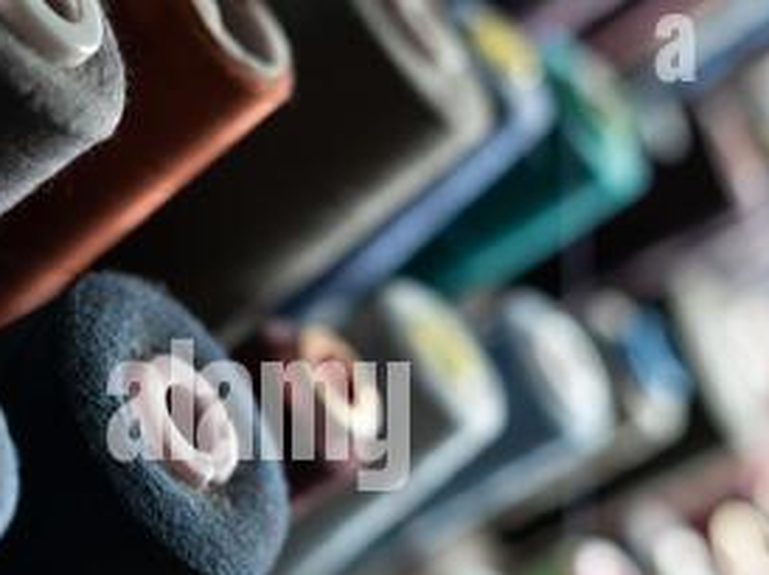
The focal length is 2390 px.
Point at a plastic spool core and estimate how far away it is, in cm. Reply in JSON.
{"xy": [186, 422], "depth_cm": 41.0}
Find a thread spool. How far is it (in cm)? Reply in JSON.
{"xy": [65, 523], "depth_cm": 39.5}
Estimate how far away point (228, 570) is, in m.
0.40
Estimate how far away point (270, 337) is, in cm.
49.4
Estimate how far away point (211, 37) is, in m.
0.42
